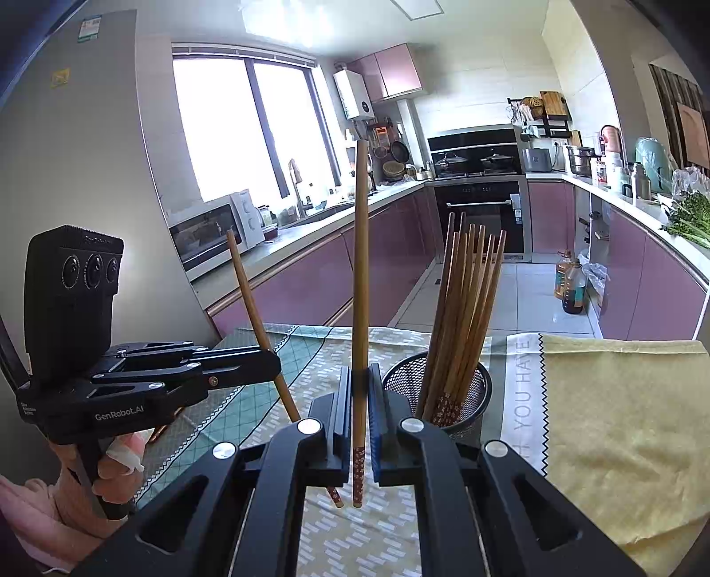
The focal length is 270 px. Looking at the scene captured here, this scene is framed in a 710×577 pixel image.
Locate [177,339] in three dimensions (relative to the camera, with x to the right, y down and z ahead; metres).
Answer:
(-0.406, 0.073, 0.522)

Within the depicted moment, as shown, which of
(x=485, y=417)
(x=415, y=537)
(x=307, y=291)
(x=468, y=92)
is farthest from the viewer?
(x=468, y=92)

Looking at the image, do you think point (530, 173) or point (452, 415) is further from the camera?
point (530, 173)

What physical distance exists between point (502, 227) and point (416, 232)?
2.577ft

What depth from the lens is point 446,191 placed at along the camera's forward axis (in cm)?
209.8

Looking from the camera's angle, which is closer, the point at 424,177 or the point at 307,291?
the point at 307,291

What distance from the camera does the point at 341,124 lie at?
6.637 feet

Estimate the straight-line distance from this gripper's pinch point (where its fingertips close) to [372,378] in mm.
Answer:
24

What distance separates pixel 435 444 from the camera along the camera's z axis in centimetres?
6.8

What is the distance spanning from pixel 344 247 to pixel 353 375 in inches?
45.33

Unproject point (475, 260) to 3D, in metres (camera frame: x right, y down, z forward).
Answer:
(0.098, -0.039, 0.208)

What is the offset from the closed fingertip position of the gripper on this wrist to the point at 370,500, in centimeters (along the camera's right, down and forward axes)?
(1.2, 14.2, 7.6)

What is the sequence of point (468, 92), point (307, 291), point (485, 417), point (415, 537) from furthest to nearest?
point (468, 92), point (307, 291), point (485, 417), point (415, 537)

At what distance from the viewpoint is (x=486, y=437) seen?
0.751 ft

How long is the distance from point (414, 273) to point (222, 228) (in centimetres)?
144.6

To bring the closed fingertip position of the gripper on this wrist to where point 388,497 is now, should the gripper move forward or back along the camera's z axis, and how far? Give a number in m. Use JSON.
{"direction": "forward", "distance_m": 0.075}

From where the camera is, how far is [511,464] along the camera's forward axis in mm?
55

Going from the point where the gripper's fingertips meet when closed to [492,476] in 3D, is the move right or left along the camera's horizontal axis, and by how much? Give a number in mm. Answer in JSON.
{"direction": "right", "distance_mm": 33}

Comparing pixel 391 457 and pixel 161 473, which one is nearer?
pixel 391 457

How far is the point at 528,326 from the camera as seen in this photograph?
1.387 metres

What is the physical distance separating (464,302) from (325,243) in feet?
3.161

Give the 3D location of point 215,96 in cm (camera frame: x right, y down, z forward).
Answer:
(-88.4, -132.1, 115.2)

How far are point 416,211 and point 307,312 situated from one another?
1422 millimetres

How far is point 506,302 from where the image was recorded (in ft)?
5.447

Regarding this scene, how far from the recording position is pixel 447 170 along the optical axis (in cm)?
211.5

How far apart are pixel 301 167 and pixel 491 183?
5.050ft

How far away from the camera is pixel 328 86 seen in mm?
1843
